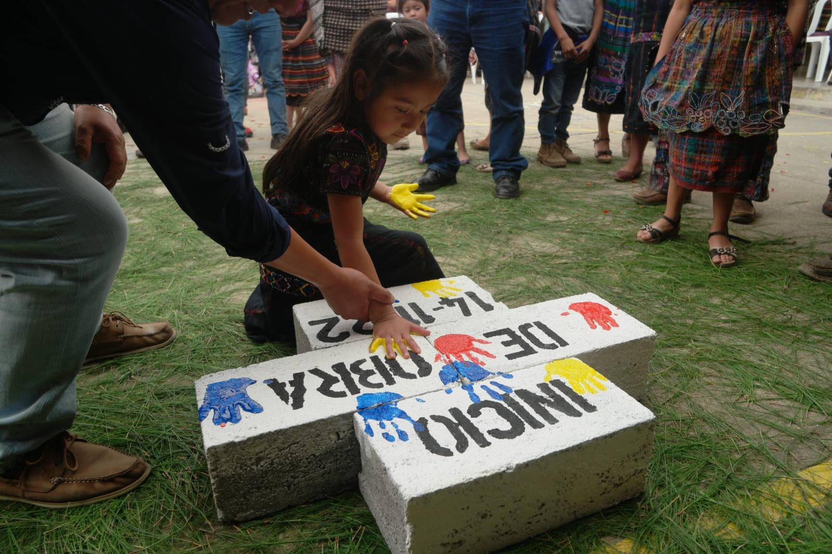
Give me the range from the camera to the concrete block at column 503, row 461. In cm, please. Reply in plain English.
The concrete block at column 503, row 461 appears at a camera distance of 98.4 centimeters.
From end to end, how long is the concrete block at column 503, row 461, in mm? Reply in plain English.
End to end, the concrete block at column 503, row 461 spans about 370 millimeters.
